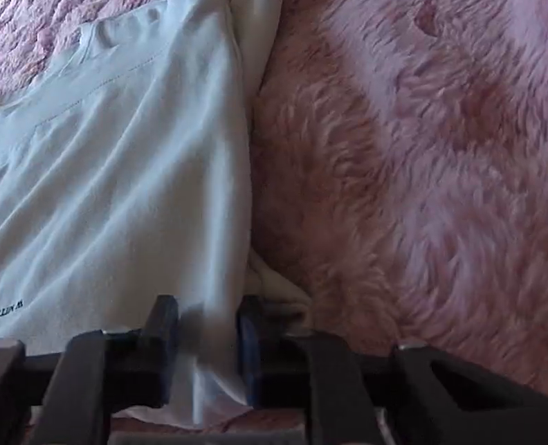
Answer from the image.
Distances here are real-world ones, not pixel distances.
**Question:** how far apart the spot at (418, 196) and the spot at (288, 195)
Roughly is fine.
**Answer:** It's about 5 cm.

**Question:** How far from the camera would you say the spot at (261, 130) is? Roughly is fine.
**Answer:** Estimated at 22 cm.

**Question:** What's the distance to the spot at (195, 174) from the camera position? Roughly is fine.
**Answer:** Estimated at 19 cm.

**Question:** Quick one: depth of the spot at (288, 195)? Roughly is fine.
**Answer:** The camera is 19 cm from the spot at (288, 195).

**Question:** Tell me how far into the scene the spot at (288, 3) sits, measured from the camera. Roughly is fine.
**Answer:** The depth is 27 cm.

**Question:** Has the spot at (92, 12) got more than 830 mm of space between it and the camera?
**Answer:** no

